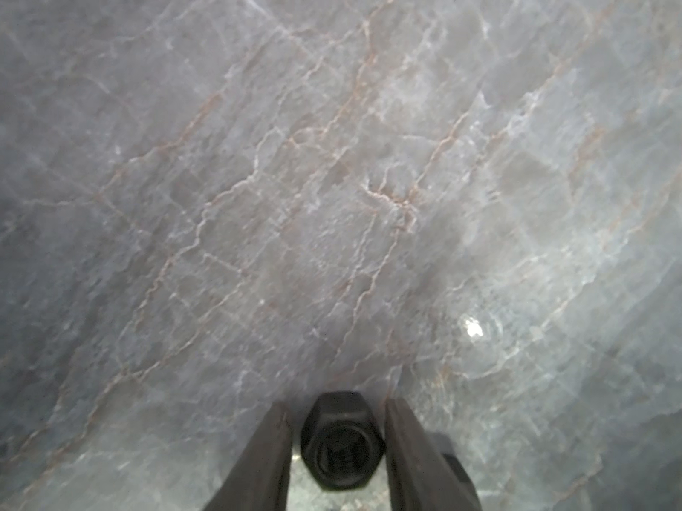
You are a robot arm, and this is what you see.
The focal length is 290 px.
Depth-wise, how much farther is the point at x=629, y=431 than the point at x=69, y=101?
About 0.030 meters.
Is the gap between the camera and the point at x=244, y=128 smaller than 0.05 meters? Reply YES or NO.
NO.
What's the z-distance of the point at x=334, y=466 from the camera?
About 0.089 meters.
Compute the norm of the vector from the point at x=244, y=128 to the point at x=69, y=101.
About 0.053 meters.
Need depth of the point at x=86, y=294 from the camera.
About 0.089 meters.
What's the range from the camera to the point at x=556, y=67?
About 0.101 meters.
